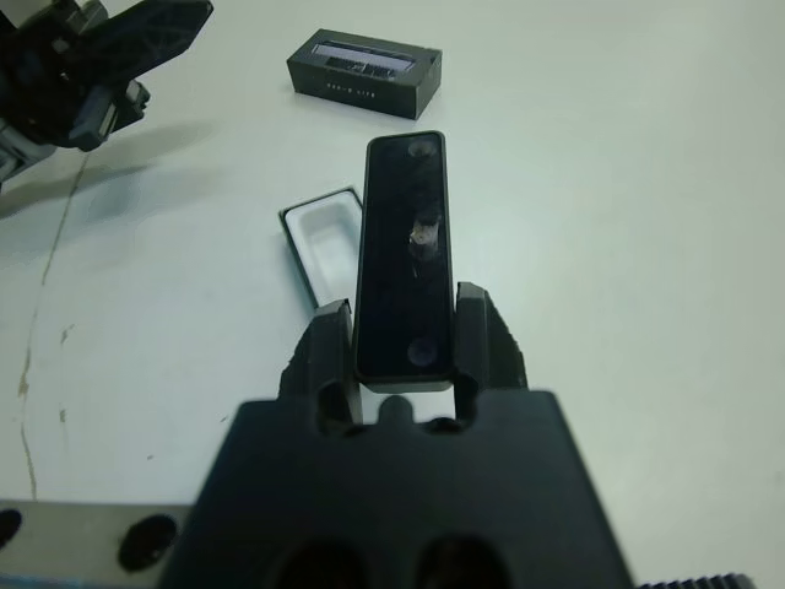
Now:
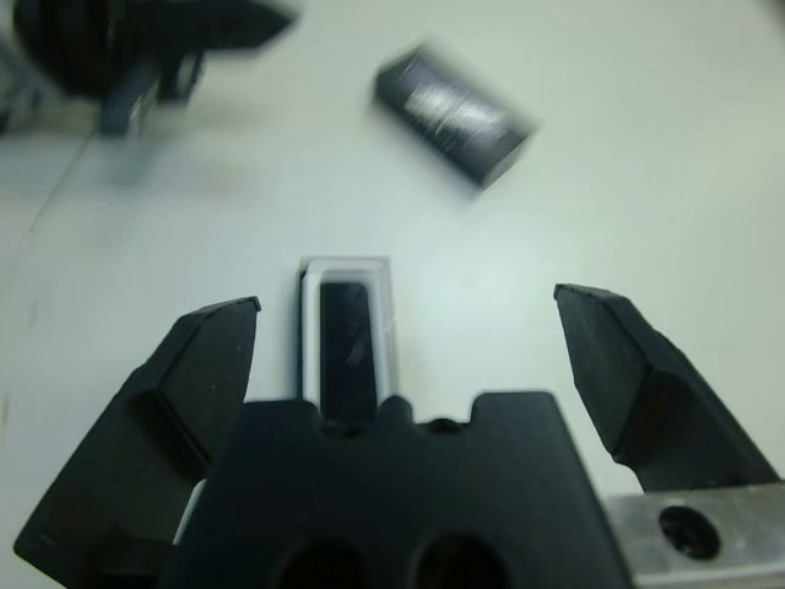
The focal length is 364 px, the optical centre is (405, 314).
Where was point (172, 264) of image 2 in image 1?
[174, 260]
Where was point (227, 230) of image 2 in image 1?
[211, 220]
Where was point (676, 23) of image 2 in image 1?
out of view
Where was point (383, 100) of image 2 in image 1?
[305, 80]
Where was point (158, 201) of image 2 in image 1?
[146, 218]
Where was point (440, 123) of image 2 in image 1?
[359, 77]
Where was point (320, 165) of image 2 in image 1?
[271, 147]
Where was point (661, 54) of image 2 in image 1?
out of view
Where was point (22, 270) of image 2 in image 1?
[48, 307]
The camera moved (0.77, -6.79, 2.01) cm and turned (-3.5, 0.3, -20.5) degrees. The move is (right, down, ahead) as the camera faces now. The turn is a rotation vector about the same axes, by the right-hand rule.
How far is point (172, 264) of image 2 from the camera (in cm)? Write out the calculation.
Same point in image 1: (174, 260)
Lens distortion: small
Without the rotation = (174, 260) rotated by (3.5, -0.3, 20.5) degrees = (205, 157)
Disparity in y = 157 − 264 = -107 px
Pixels from centre = 157 − 314 = -157 px
Depth = (focal length × move down − pixels from centre × move ahead) / disparity = (364 × (-6.79) − (-157) × 2.01) / (-107) = (-2471.56 − (-315.57)) / (-107) = -2155.99 / (-107) = 20.1 cm
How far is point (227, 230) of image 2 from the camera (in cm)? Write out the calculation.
Same point in image 1: (211, 220)
Lens distortion: small
Without the rotation = (211, 220) rotated by (3.5, -0.3, 20.5) degrees = (254, 132)
Disparity in y = 132 − 230 = -98 px
Pixels from centre = 132 − 314 = -182 px
Depth = (focal length × move down − pixels from centre × move ahead) / disparity = (364 × (-6.79) − (-182) × 2.01) / (-98) = (-2471.56 − (-365.82)) / (-98) = -2105.74 / (-98) = 21.5 cm
